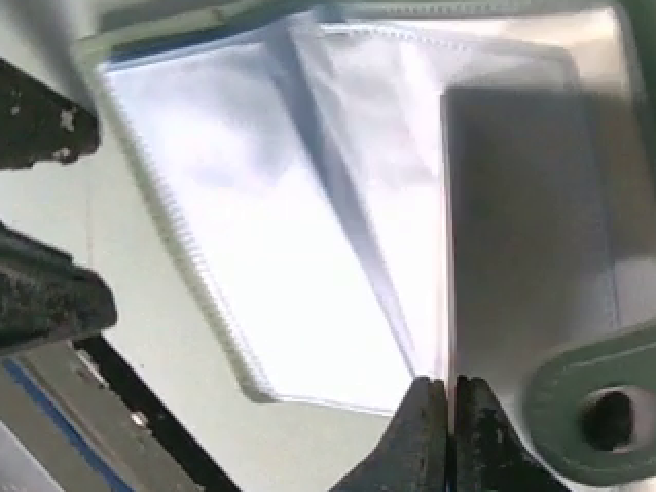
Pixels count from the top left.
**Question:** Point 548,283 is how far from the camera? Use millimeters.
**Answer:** Roughly 138 mm.

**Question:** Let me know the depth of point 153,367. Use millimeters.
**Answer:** Roughly 298 mm.

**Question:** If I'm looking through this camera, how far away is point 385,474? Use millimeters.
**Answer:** Roughly 97 mm.

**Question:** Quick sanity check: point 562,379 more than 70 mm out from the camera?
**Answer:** Yes.

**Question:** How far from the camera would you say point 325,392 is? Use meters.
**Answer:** Roughly 0.221 m.

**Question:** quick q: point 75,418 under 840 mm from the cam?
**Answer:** Yes.

